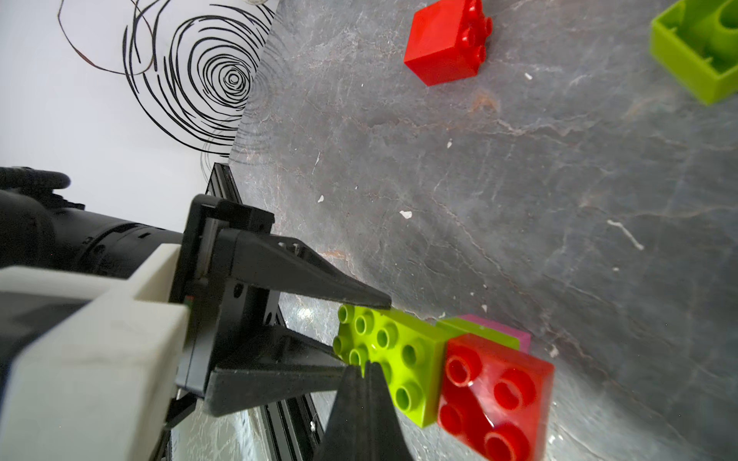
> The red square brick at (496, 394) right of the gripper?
Yes.
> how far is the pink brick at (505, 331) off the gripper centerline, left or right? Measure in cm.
7.0 to the right
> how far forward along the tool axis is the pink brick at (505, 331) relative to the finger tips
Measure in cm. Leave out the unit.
3.0
